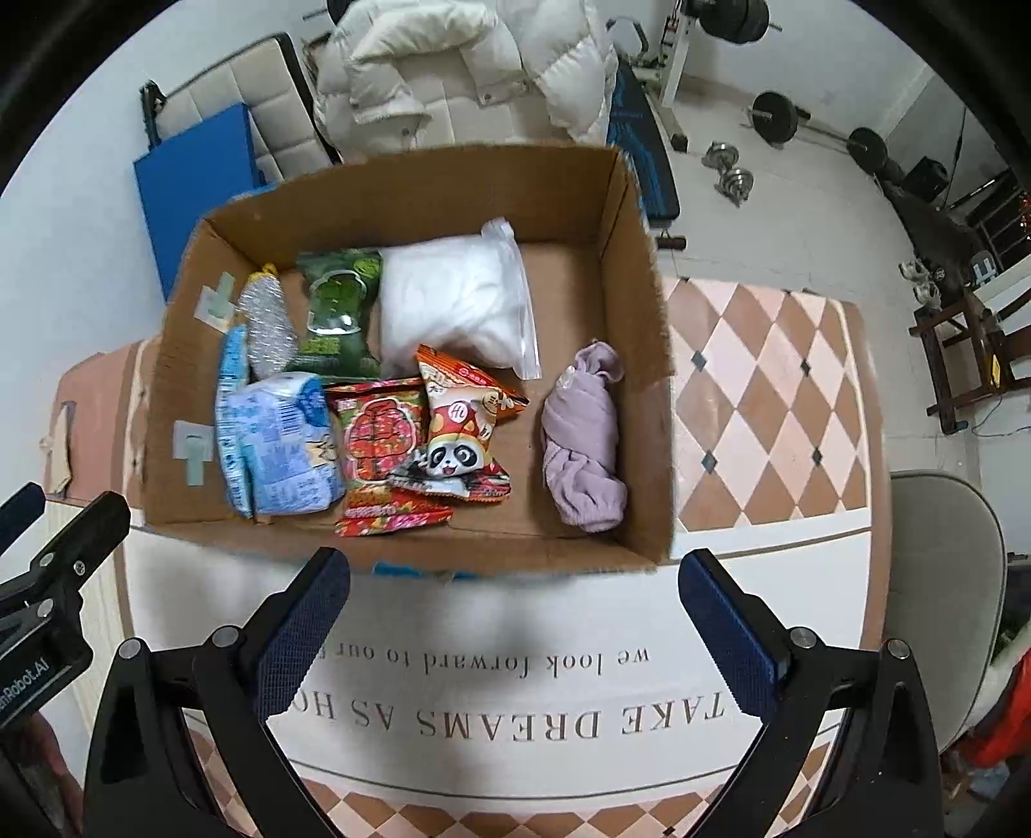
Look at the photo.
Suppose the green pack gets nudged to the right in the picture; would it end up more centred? Yes
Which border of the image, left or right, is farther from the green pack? Right
